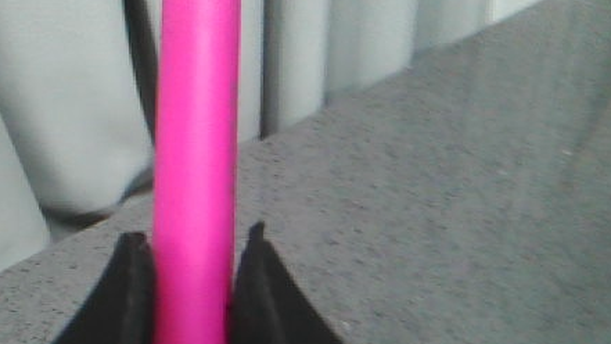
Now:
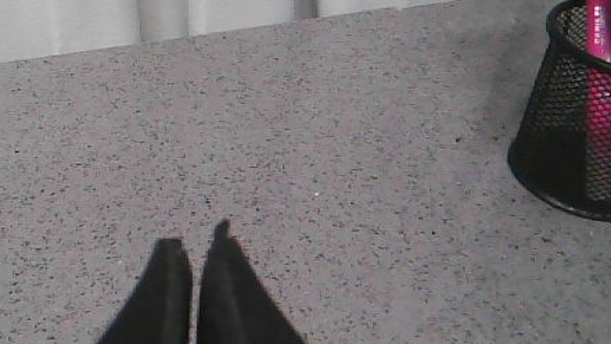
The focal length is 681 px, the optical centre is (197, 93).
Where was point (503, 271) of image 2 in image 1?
out of view
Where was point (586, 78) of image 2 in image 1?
out of view
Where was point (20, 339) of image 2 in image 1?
out of view
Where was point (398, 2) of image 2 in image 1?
out of view
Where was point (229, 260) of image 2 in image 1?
on the gripper
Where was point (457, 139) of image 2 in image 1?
out of view
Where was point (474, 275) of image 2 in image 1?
out of view
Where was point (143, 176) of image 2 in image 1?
out of view
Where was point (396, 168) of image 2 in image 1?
out of view
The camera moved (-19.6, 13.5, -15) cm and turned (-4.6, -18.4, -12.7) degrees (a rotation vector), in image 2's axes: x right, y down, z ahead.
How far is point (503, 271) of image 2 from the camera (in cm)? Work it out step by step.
Match in image 1: out of view, so can't triangulate
Estimated depth ≈ 35.2 cm
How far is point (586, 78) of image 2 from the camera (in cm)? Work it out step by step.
Match in image 1: out of view, so can't triangulate
Estimated depth ≈ 34.8 cm
